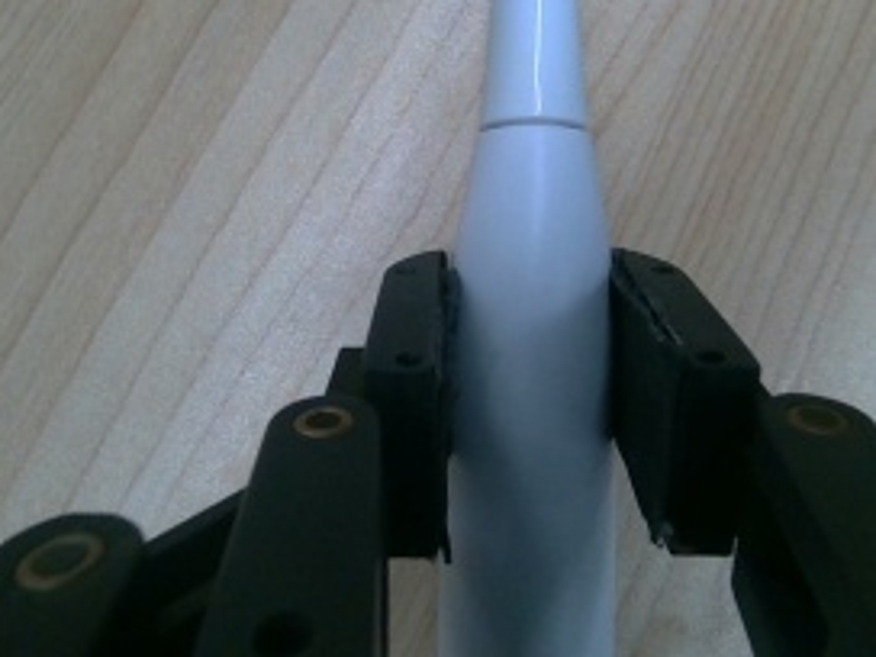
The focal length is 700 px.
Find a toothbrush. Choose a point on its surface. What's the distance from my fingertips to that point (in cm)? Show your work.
Where the fingertips would meet: at (514, 317), depth ≈ 11.4 cm
Toothbrush: at (529, 352), depth ≈ 8.9 cm
Ahead = object depth - fingertip depth = 8.9 - 11.4 = -2.5 cm
Right of the fingertips ≈ 0.0 cm
Down from the fingertips ≈ 0.3 cm
Distance = √(ahead² + right² + down²) = √((-2.5)² + 0.0² + 0.3²) = 2.5 cm
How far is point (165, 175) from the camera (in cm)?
11.3
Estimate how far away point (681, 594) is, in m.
0.11
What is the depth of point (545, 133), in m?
0.09
